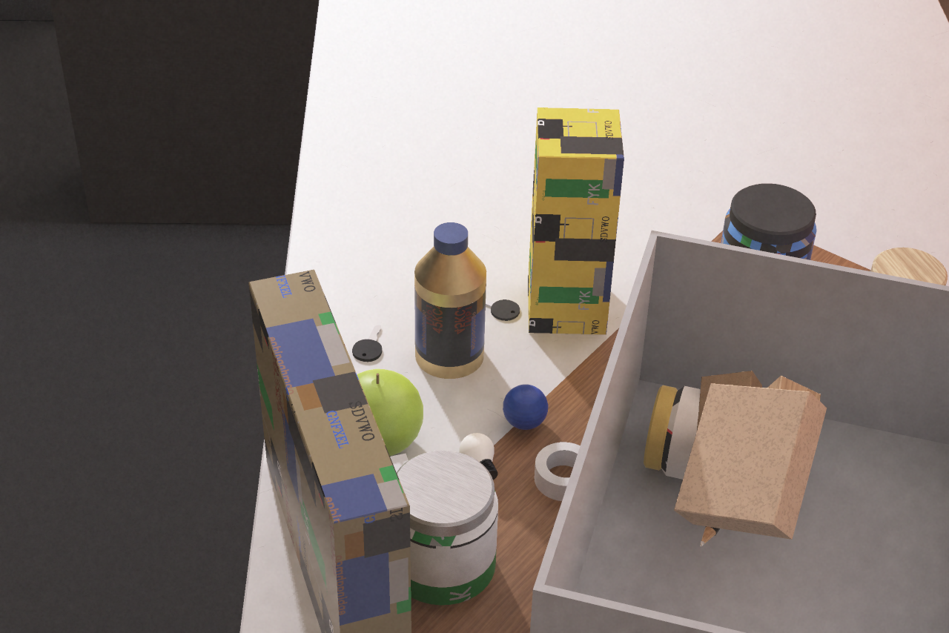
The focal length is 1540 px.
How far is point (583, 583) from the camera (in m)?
1.222
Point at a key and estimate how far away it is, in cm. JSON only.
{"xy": [368, 347], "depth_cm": 142.7}
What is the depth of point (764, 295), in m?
1.299
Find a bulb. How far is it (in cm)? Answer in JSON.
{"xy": [480, 451], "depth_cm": 129.8}
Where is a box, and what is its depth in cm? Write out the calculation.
Position in the image: (751, 459)
Opposite edges: (731, 529), (769, 388)
Size in the image = √((769 − 731)² + (529 − 388)²) = 146 px
True size ≈ 11.0 cm
Depth = focal length × true size ÷ size in the image = 1540 × 11.0 ÷ 146 = 116.0 cm
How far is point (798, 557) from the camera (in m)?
1.247
